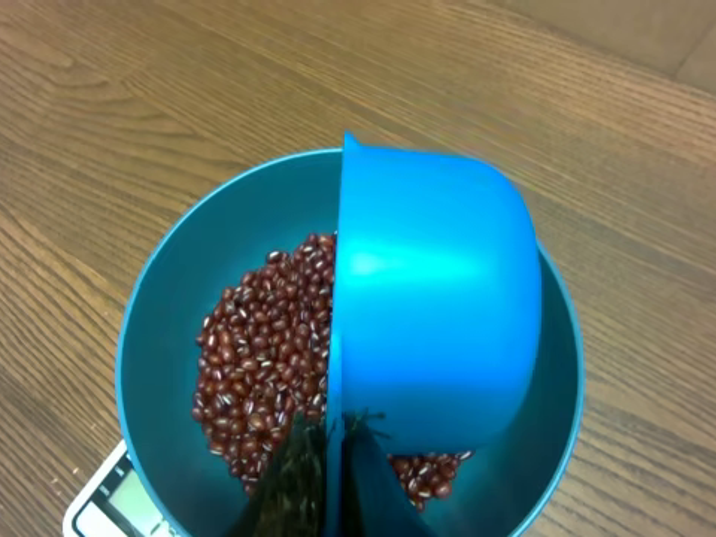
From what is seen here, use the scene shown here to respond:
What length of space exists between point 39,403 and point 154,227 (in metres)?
0.122

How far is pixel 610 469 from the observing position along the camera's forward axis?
0.255 meters

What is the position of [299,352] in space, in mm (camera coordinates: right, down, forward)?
(-27, 39, 223)

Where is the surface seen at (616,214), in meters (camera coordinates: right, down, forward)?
(0.171, -0.036, 0.325)

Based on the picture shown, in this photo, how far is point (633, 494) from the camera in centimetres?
25.0

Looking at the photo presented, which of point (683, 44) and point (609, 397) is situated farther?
point (683, 44)

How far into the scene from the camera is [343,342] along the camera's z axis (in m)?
0.095

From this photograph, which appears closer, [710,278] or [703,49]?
[710,278]

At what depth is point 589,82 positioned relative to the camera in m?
0.377

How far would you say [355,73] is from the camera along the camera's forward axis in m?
0.377

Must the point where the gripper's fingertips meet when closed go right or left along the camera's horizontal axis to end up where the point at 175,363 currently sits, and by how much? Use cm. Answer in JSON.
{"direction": "left", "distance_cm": 7.4}

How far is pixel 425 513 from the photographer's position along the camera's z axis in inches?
7.78

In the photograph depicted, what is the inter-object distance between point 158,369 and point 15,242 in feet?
0.622

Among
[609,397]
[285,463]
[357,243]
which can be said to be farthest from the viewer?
[609,397]

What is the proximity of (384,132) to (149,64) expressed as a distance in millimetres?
197

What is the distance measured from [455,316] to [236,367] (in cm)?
14.4

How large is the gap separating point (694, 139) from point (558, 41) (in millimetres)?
129

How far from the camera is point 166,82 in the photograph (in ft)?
1.208

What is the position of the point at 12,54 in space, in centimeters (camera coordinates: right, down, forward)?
(-28.1, -17.4, 37.9)

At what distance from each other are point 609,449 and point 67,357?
0.997 feet

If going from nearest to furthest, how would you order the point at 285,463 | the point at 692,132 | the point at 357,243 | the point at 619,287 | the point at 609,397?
the point at 285,463 < the point at 357,243 < the point at 609,397 < the point at 619,287 < the point at 692,132

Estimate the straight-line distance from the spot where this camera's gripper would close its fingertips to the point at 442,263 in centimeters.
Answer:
4.1

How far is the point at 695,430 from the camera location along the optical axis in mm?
265

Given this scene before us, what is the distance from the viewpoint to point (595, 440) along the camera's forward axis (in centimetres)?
26.1

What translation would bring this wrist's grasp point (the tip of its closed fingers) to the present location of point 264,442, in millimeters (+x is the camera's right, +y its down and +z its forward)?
(-36, 40, 110)

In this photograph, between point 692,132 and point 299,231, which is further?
point 692,132

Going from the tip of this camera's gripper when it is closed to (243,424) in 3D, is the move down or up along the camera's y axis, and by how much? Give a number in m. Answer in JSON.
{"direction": "down", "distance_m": 0.033}
